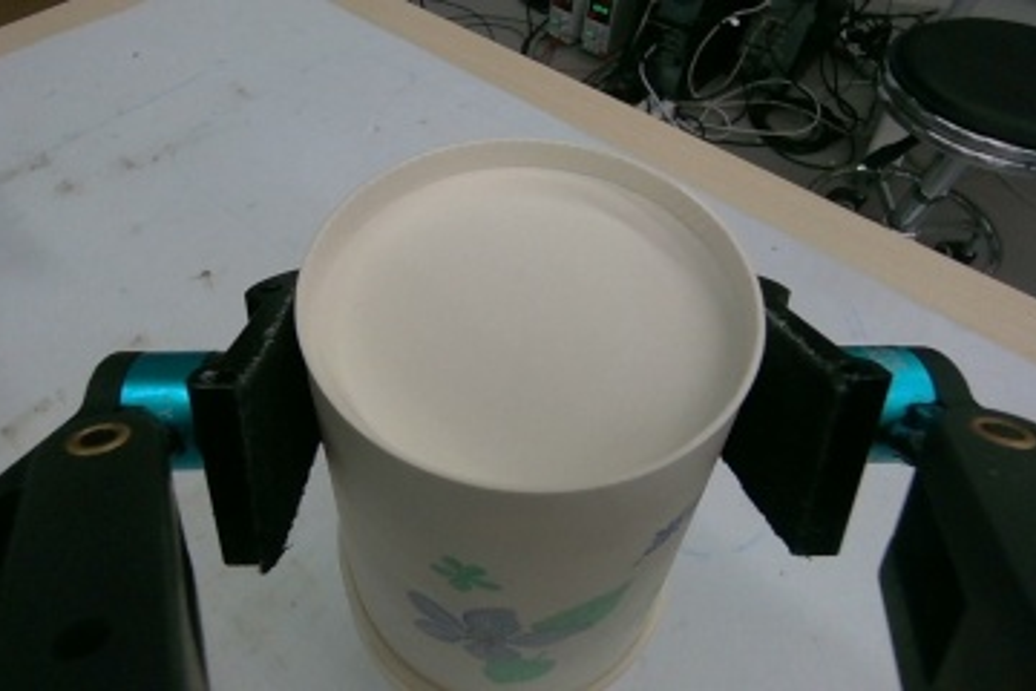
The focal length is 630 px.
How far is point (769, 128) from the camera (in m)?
1.492
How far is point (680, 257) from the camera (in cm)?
9.4
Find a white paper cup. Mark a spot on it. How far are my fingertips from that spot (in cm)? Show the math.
Where the fingertips would meet: at (509, 381), depth ≈ 11.2 cm
White paper cup: at (530, 321), depth ≈ 8.7 cm
Ahead = object depth - fingertip depth = 8.7 - 11.2 = -2.5 cm
Right of the fingertips ≈ 0.1 cm
Down from the fingertips ≈ -1.0 cm
Distance = √(ahead² + right² + down²) = √((-2.5)² + 0.1² + (-1.0)²) = 2.7 cm
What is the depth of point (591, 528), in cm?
7.4
